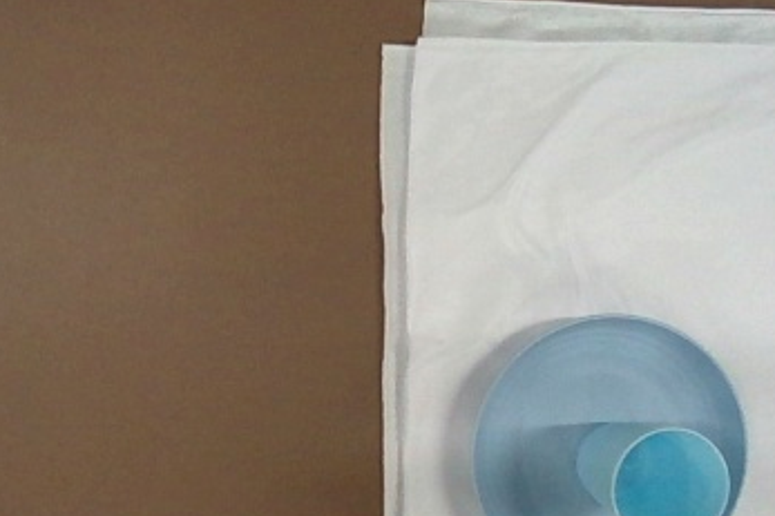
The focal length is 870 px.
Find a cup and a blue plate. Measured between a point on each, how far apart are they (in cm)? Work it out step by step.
Cup: at (662, 476), depth ≈ 58.7 cm
Blue plate: at (608, 367), depth ≈ 61.8 cm
Difference across the image ≈ 7.8 cm
Depth difference = 61.8 - 58.7 = 3.1 cm
Straight-line distance = √(difference across the image² + depth difference²) = √(7.8² + 3.1²) = 8.4 cm
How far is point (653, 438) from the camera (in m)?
0.583
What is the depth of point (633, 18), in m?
0.610
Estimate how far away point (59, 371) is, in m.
0.611
